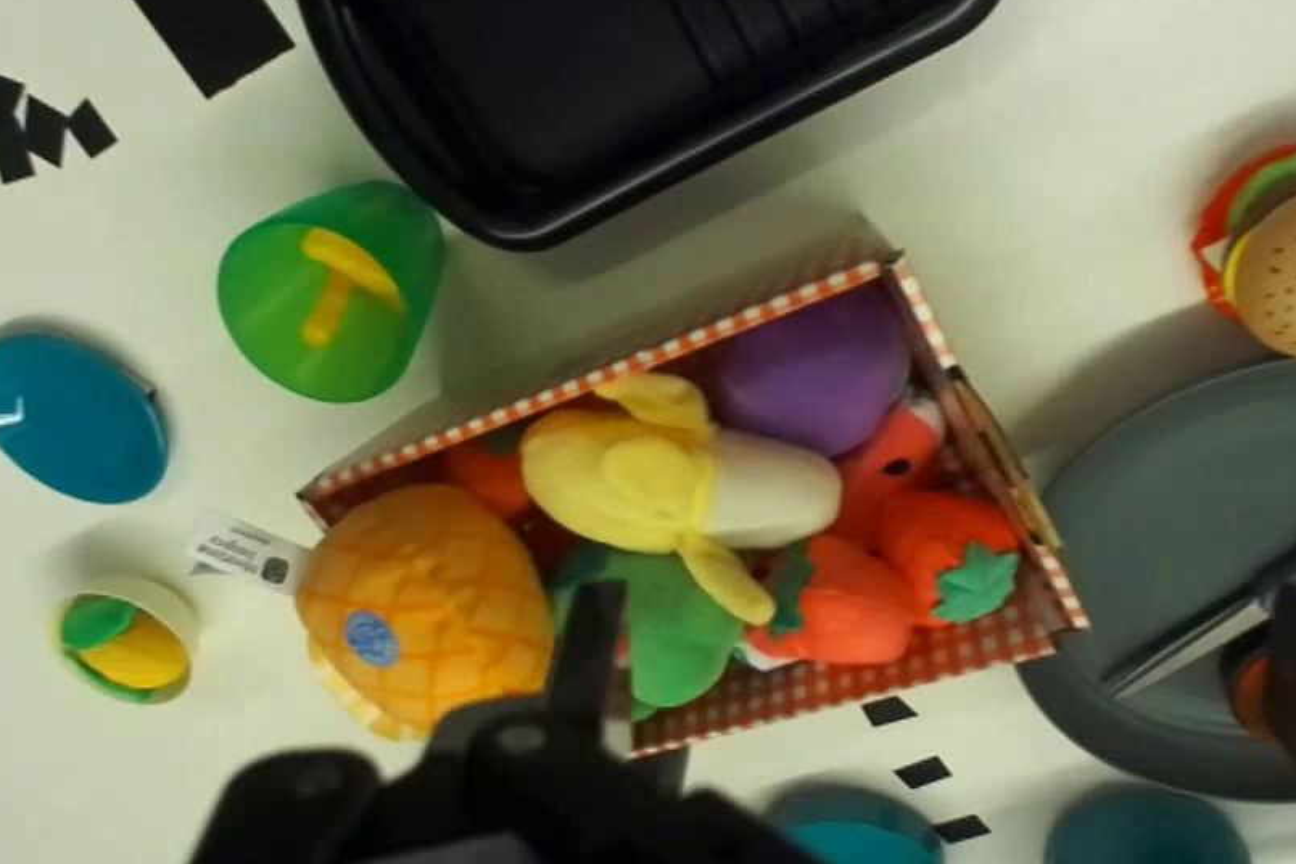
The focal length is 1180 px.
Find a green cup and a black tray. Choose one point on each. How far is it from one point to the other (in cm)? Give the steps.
Green cup: at (266, 311), depth ~ 46.1 cm
Black tray: at (532, 34), depth ~ 45.6 cm
Difference in the image plane ~ 14.9 cm
Depth difference = 46.1 - 45.6 = 0.5 cm
Total distance = sqrt(difference in the image plane**2 + depth difference**2) = sqrt(14.9**2 + 0.5**2) = 14.9 cm
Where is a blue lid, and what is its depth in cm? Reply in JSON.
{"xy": [68, 419], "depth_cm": 59.4}
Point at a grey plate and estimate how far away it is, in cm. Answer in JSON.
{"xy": [1159, 485], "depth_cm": 52.1}
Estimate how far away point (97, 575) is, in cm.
66.2
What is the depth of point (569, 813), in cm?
10.3
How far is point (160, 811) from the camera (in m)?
0.784
